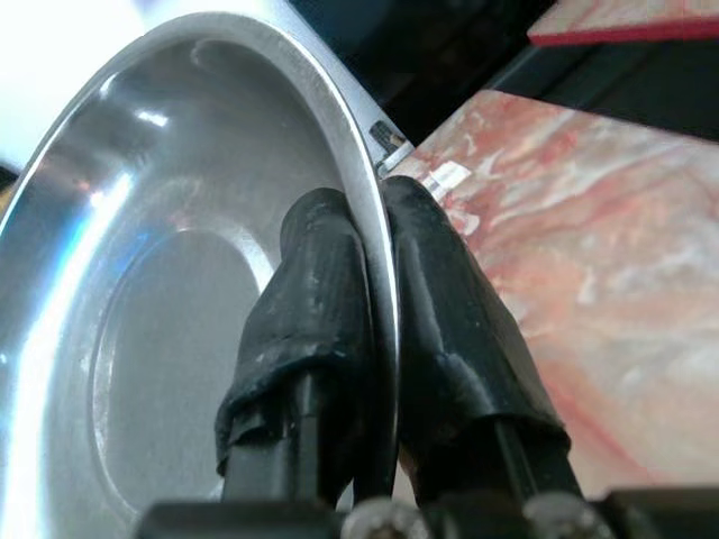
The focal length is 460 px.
viewer distance to the point at column 201, row 297:
14.0 cm
measured depth of the point at column 649, row 207:
28.5 cm
real distance the point at column 697, row 414 to the point at column 471, row 218:
30.1 cm
camera-nearest of the point at column 27, row 414 and the point at column 158, row 57:
The point at column 158, row 57
the point at column 557, row 118 depth from viewpoint:
47.2 cm
